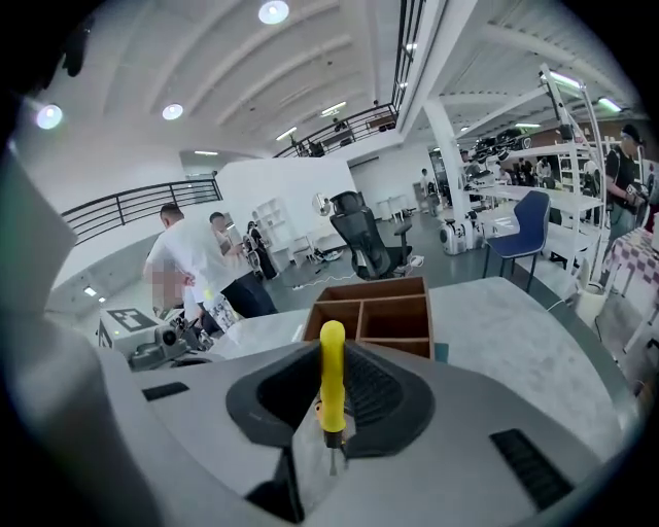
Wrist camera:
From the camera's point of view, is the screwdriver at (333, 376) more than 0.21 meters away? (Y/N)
N
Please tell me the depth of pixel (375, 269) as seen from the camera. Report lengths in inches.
I'd estimate 54.9 inches.
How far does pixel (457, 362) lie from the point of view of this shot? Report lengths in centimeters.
That's 22.8 centimeters.
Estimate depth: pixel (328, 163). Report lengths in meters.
Estimated at 3.314 meters.
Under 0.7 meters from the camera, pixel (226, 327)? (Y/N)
Y
